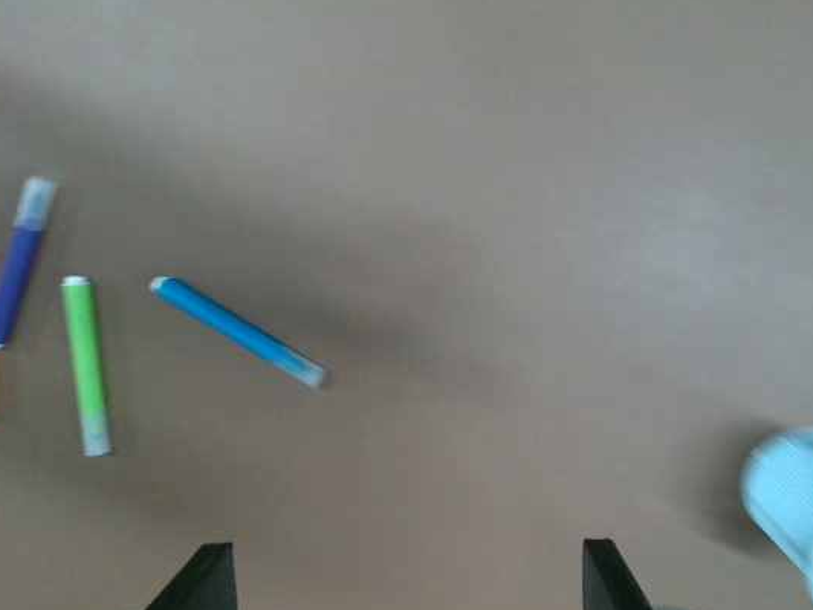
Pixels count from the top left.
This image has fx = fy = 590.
**Question:** Hit the blue marker located at x=171, y=289 sideways toward the nearest side edge of the frame. Which way is that, left or right?
**Answer:** Left.

**Question:** Before grasping, the arm should get the blue marker located at x=171, y=289 into the image centre. Should the camera yaw left or right?
**Answer:** Left.

